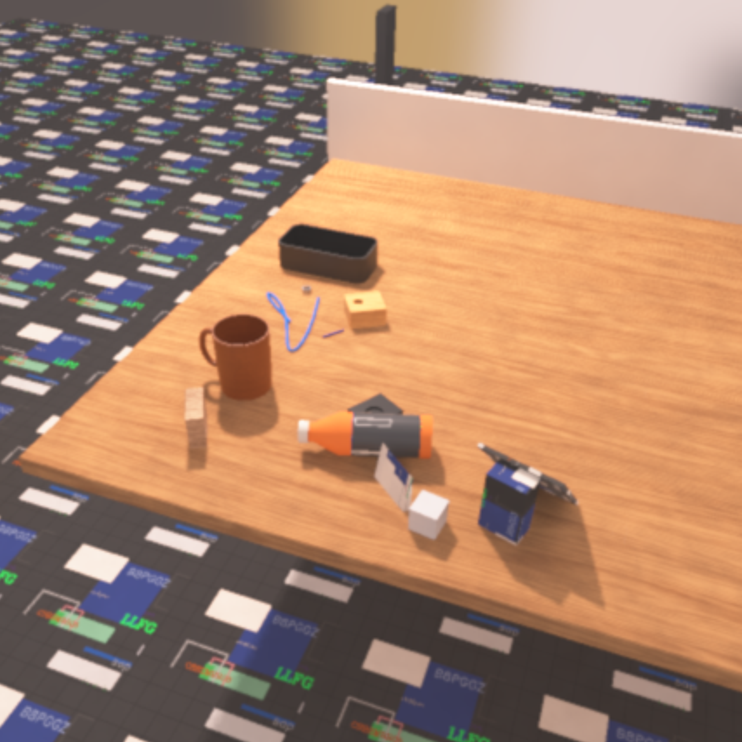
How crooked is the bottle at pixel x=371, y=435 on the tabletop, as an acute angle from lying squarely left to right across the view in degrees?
2
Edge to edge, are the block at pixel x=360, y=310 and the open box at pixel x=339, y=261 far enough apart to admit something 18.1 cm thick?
no
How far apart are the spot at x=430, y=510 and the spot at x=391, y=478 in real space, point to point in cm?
7.9
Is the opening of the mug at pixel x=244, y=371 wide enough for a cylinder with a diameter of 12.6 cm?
no
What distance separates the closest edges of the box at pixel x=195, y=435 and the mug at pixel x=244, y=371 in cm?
4.8
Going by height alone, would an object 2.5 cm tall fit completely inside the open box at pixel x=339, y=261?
yes
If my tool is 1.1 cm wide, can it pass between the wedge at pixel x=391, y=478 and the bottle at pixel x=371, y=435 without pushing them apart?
yes
